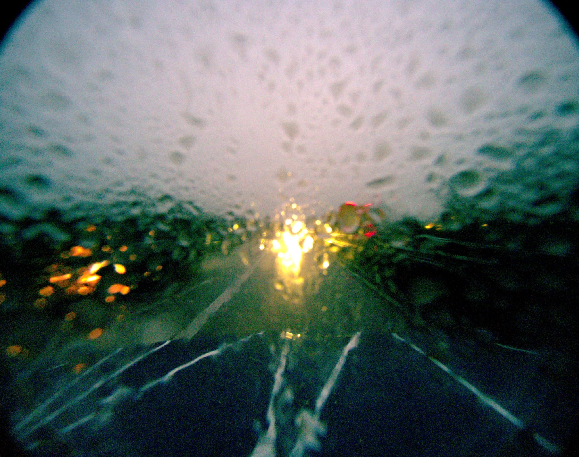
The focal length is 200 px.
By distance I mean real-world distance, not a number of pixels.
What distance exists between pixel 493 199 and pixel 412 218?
29.9 meters

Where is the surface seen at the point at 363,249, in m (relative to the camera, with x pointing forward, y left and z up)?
(9.03, -3.23, -0.83)

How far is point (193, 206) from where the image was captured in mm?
65856

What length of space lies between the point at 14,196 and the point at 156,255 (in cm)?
1285

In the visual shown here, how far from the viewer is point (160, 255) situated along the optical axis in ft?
23.1

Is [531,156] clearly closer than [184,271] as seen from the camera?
No

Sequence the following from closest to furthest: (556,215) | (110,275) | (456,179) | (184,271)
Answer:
(110,275), (184,271), (556,215), (456,179)

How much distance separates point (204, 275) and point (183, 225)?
1754 centimetres

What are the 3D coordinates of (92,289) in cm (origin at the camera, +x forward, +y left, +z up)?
(505, 492, -146)

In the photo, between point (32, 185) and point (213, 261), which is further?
point (32, 185)

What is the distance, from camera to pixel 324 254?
12.7m

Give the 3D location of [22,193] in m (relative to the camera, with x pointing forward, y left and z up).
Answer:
(12.58, 16.62, 2.32)

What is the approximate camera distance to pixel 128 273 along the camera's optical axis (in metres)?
5.55

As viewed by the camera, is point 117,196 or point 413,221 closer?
point 117,196

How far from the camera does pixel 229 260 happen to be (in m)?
11.7

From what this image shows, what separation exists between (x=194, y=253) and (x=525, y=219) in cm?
2264

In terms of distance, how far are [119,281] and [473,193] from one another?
55409 mm

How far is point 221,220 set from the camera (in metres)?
70.8

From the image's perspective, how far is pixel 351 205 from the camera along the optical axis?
19.7 meters

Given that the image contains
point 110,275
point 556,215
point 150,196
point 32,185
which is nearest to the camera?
point 110,275

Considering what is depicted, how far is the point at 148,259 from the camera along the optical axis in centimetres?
626

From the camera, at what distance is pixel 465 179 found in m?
41.4

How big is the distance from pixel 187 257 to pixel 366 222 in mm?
16361
